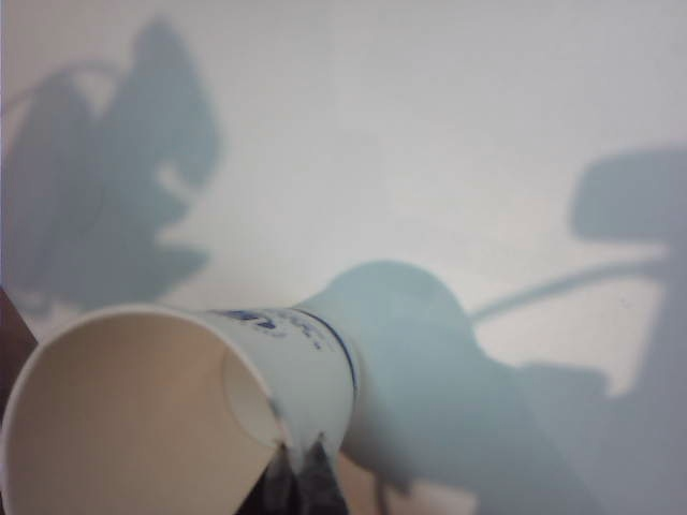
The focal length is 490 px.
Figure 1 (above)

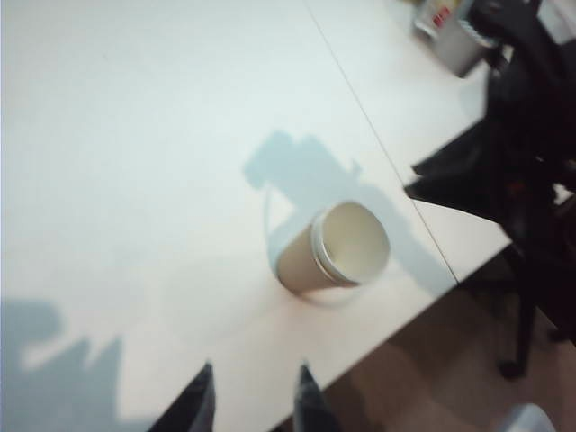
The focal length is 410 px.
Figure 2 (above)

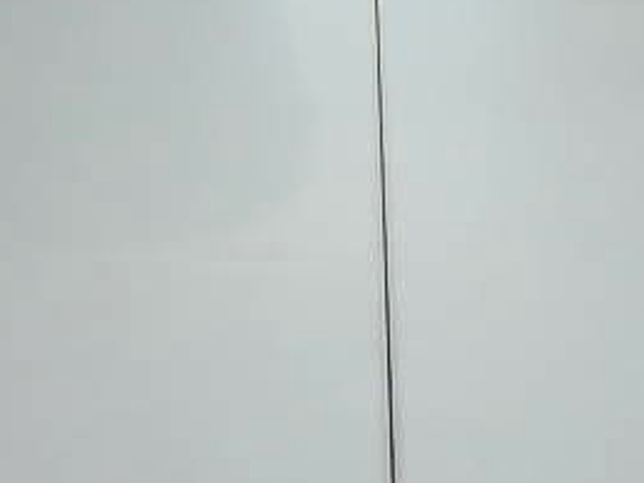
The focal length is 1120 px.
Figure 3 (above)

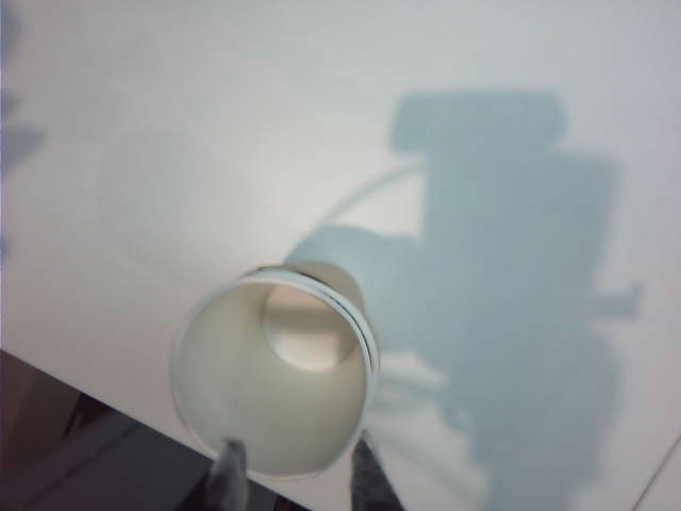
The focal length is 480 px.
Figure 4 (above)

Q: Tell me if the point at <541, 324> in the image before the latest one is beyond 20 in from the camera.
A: no
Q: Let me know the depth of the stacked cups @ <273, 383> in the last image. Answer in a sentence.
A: The photo places the stacked cups @ <273, 383> in the last image at a depth of 9.7 in.
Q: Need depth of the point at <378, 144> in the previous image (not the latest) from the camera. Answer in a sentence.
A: The point at <378, 144> in the previous image (not the latest) appears at a camera distance of 16.0 in.
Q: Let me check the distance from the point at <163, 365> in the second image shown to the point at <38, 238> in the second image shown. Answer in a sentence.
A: From the point at <163, 365> in the second image shown to the point at <38, 238> in the second image shown it is 6.0 in.
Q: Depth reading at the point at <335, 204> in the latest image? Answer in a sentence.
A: The estimated depth of the point at <335, 204> in the latest image from the camera is 11.0 in.
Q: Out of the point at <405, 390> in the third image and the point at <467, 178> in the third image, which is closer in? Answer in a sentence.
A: Between the point at <405, 390> in the third image and the point at <467, 178> in the third image, the one closer to the camera is the point at <405, 390> in the third image.
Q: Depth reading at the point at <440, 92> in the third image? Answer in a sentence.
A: The point at <440, 92> in the third image sits 17.0 in from the camera.
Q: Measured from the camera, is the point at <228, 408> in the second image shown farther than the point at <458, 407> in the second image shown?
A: no
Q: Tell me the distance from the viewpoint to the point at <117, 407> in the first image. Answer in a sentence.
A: The range from the camera to the point at <117, 407> in the first image is 5.2 in.
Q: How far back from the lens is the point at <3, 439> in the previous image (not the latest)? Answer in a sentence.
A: In camera coordinates, the point at <3, 439> in the previous image (not the latest) has a depth of 12.3 in.
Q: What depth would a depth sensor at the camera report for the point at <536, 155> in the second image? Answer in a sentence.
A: The estimated depth of the point at <536, 155> in the second image from the camera is 9.0 in.
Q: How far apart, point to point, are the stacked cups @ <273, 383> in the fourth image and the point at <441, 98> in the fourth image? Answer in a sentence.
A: A straight line from the stacked cups @ <273, 383> in the fourth image to the point at <441, 98> in the fourth image would be 6.9 in long.
